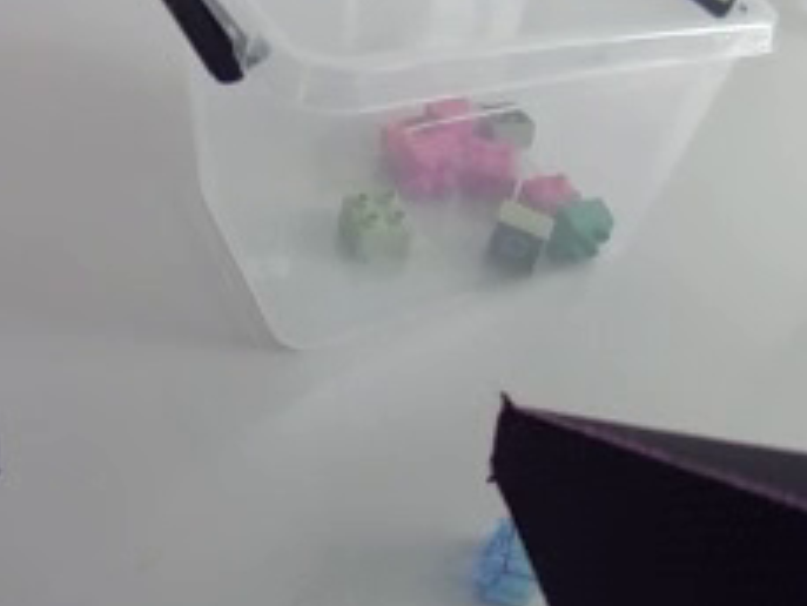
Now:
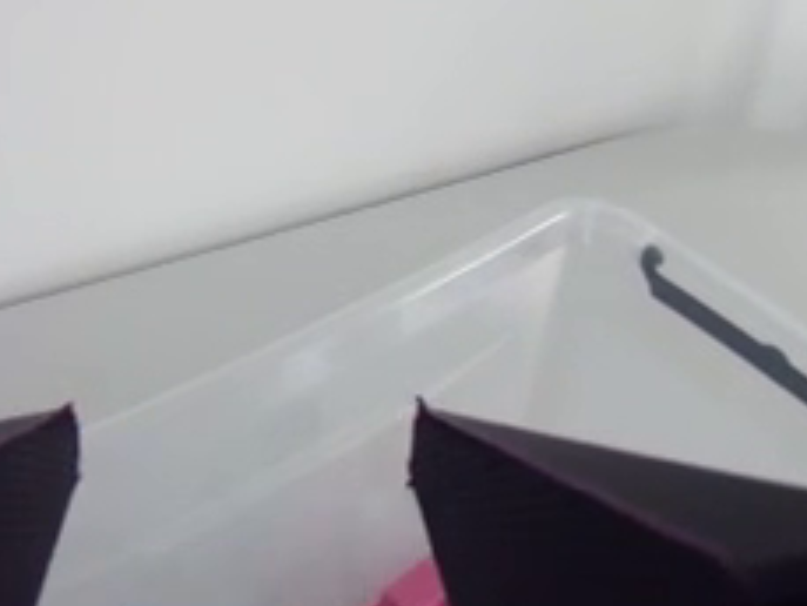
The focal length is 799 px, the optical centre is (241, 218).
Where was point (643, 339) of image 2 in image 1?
out of view
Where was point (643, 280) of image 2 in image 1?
out of view
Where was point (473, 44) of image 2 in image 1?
out of view
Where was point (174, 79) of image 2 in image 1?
out of view
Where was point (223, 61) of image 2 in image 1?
out of view
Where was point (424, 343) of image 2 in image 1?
out of view
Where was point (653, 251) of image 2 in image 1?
out of view
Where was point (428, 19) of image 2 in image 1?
out of view
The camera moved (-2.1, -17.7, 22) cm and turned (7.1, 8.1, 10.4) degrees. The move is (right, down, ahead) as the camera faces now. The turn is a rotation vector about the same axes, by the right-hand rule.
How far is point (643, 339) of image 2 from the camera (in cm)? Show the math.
In image 1: out of view, so can't triangulate
Depth ≈ 26.3 cm
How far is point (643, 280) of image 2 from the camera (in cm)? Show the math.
In image 1: out of view, so can't triangulate
Depth ≈ 25.8 cm
